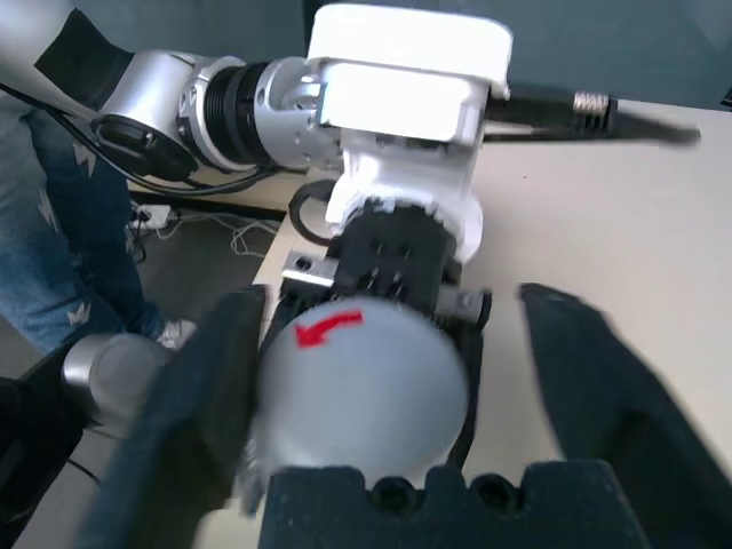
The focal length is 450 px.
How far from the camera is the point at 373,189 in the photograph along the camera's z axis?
0.654ft

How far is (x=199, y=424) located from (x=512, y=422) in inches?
11.27

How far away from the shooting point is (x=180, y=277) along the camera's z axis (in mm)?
1095

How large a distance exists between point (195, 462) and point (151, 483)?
0.041 feet

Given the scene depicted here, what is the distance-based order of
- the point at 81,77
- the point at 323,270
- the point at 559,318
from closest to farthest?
the point at 559,318 → the point at 323,270 → the point at 81,77

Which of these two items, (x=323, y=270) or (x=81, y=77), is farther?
(x=81, y=77)

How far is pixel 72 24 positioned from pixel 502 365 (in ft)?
1.210

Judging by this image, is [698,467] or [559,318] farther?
[559,318]

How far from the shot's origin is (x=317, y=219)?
1.397ft

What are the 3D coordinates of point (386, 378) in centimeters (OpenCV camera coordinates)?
(0.7, 2.5, 10.6)

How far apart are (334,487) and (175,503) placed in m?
0.031

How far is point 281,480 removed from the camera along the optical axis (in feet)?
0.205

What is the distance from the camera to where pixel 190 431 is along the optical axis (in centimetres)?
7.7

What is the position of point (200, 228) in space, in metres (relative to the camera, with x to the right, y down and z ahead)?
(-0.411, -0.120, 1.192)

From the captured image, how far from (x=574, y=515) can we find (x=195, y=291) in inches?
42.89

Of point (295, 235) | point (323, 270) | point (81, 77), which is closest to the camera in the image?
point (323, 270)

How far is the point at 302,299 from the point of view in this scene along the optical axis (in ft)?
0.577

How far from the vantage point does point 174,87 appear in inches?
10.71

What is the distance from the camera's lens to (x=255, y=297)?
11.2 cm

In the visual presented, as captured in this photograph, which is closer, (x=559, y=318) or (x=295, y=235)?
(x=559, y=318)

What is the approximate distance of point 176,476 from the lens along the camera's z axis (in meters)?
0.076

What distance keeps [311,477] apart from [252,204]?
1147 millimetres

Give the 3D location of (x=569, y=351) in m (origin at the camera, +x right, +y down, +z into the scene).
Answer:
(0.046, 0.017, 0.097)
